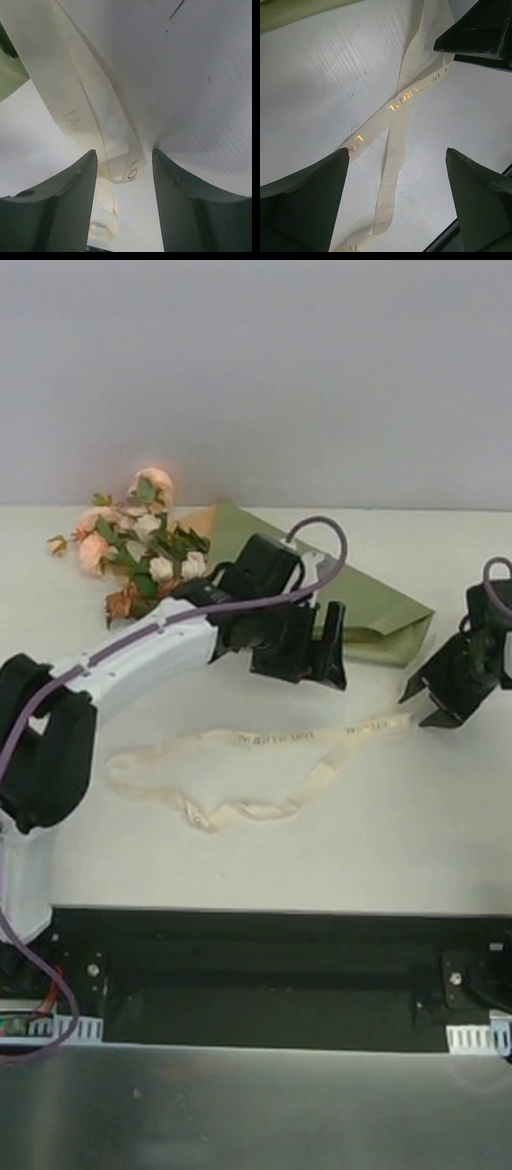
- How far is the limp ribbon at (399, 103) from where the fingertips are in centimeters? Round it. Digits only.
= 12
